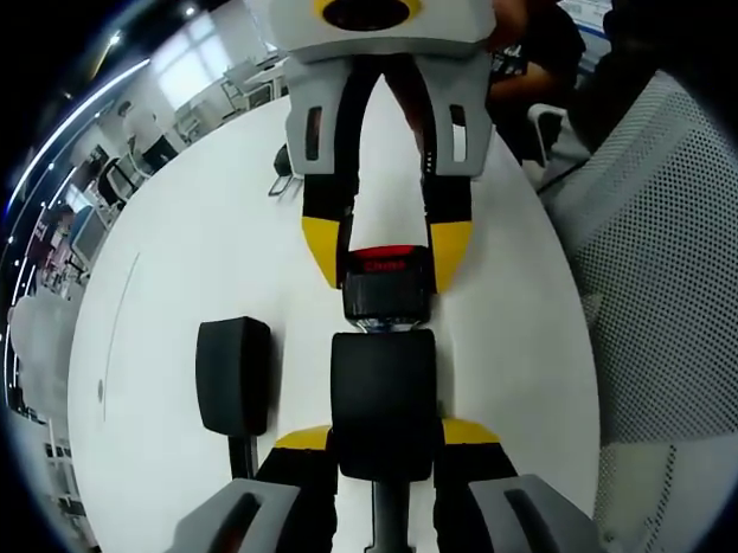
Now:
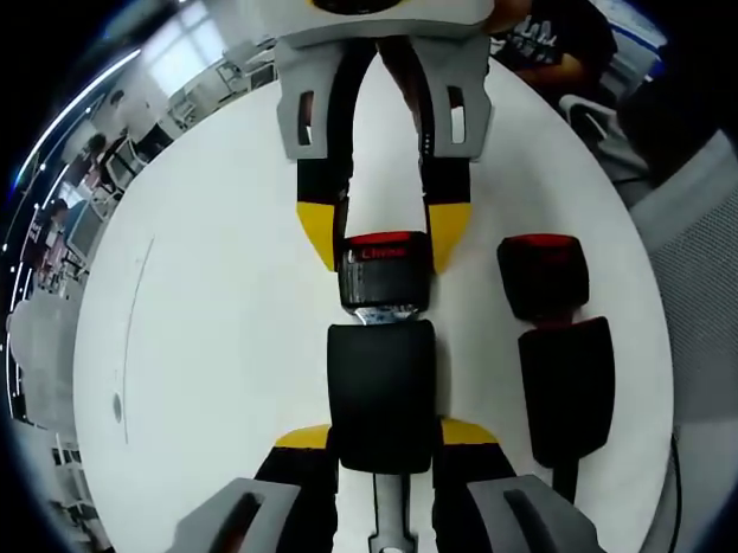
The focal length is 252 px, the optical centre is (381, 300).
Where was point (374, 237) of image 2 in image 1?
moved
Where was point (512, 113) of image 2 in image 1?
hidden
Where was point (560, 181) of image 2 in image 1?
hidden
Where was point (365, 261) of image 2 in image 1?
moved
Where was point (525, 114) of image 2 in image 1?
hidden
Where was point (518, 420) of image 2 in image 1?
hidden
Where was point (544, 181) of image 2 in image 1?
hidden
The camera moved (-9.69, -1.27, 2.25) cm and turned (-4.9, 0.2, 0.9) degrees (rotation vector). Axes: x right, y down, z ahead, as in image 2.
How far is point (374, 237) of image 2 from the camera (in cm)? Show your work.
Match in image 1: it moved, so can't triangulate
Depth by eye ≈ 13.5 cm
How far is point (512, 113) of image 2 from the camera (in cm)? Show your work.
Match in image 1: hidden, so can't triangulate
Depth by eye ≈ 19.3 cm
